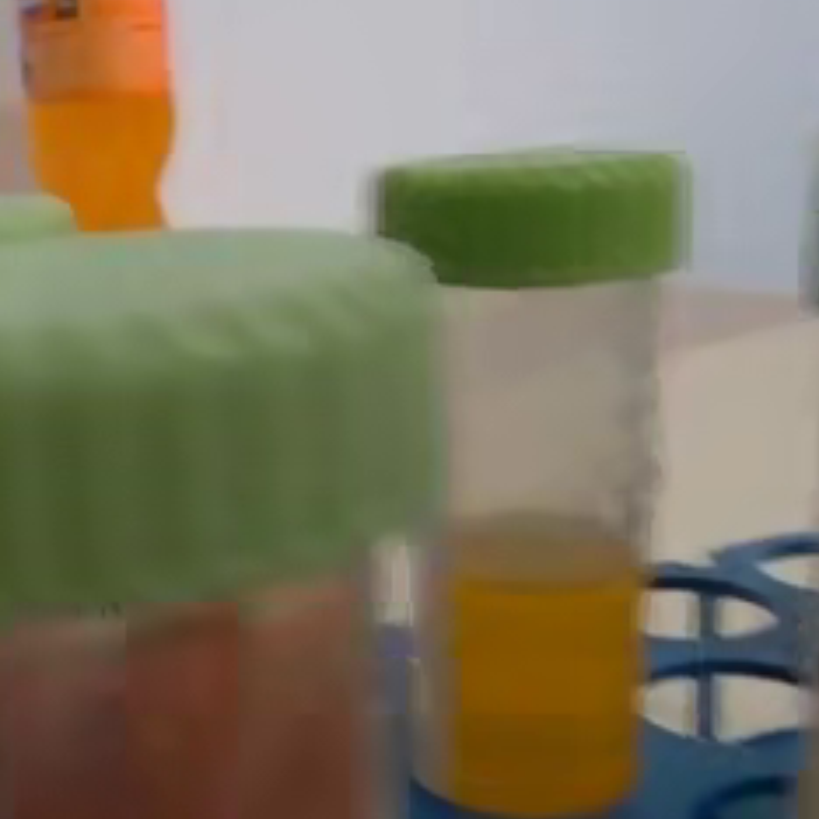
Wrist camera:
How much does the dark green ribbed cap seen at (537, 215) measure along its longest side?
3.6 cm
What's the actual width across the dark green ribbed cap seen at (537, 215)?
1.5 cm
Give the 3D distance separating the pale green cap seen at (15, 432) and the dark green ribbed cap seen at (537, 215).
10.3 cm
Which is at less depth: the dark green ribbed cap seen at (537, 215) or the pale green cap seen at (15, 432)?
the pale green cap
